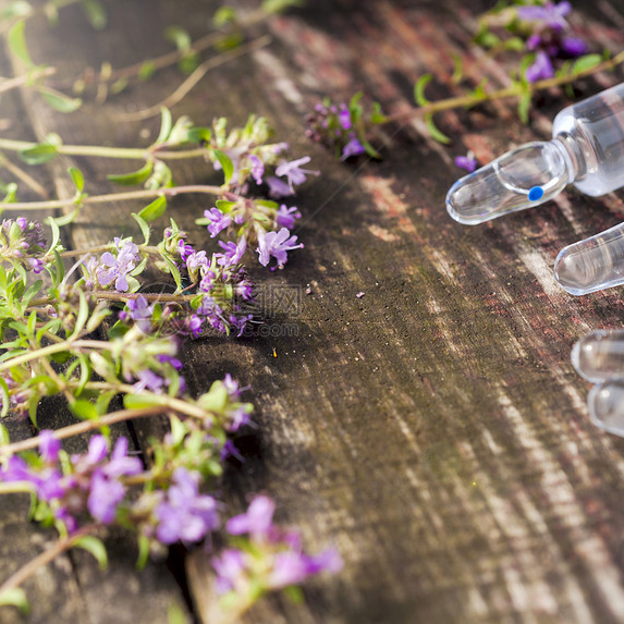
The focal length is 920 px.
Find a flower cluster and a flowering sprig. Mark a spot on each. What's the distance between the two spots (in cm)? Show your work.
Flower cluster: pixel (75, 478), depth ≈ 16.1 cm
Flowering sprig: pixel (265, 558), depth ≈ 14.9 cm
Gap across the image ≈ 3.4 cm
Depth gap = 16.1 - 14.9 = 1.2 cm
Straight-line distance = √(gap across the image² + depth gap²) = √(3.4² + 1.2²) = 3.6 cm
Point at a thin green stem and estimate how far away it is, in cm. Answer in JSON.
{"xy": [81, 200], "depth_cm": 21.5}
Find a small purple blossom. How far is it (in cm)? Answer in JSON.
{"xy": [185, 511], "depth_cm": 15.7}
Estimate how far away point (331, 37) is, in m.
0.280
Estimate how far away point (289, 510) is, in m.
0.174
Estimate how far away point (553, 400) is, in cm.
18.6
